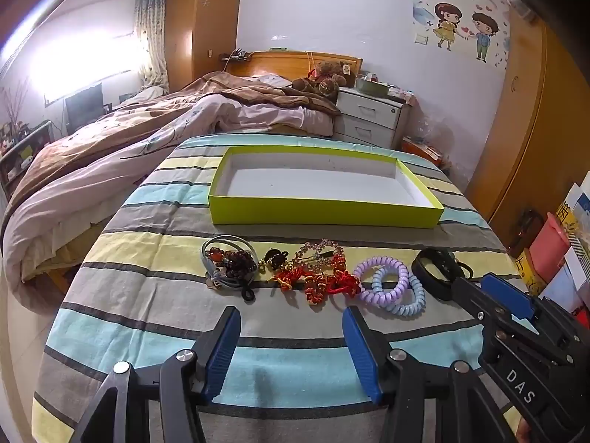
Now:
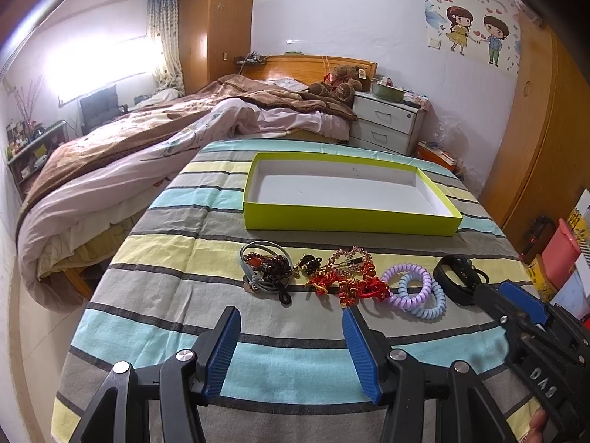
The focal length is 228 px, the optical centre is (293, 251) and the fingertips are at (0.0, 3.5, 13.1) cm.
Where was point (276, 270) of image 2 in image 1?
[238, 265]
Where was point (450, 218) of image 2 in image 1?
[430, 209]
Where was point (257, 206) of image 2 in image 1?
[225, 199]
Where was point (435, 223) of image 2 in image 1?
[414, 214]
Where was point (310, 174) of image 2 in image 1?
[284, 167]
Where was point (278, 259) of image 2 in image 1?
[240, 253]
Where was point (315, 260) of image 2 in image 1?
[280, 254]
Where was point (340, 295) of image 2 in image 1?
[306, 291]
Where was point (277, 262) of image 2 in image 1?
[238, 256]
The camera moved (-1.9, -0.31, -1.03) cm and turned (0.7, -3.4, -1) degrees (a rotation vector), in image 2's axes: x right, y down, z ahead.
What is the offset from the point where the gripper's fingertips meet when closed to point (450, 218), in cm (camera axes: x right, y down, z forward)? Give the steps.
In image 1: (430, 209)
Lens distortion: too large to triangulate
Depth by eye ≈ 23.7 cm
Right of the camera ≈ 20.0 cm
Down from the camera ≈ -4.2 cm
From the fingertips = (right, down, depth) - fingertips = (20.0, -4.2, 23.7) - (0.0, 3.5, 13.1) = (20.0, -7.7, 10.6) cm
Would the fingertips close on that exact spot? no
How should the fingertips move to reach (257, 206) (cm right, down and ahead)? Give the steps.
In image 1: (225, 199)
Lens distortion: too large to triangulate
Depth by eye ≈ 22.2 cm
Right of the camera ≈ -3.6 cm
Down from the camera ≈ -4.5 cm
From the fingertips = (right, down, depth) - fingertips = (-3.6, -4.5, 22.2) - (0.0, 3.5, 13.1) = (-3.6, -8.0, 9.1) cm
Would the fingertips close on that exact spot? no
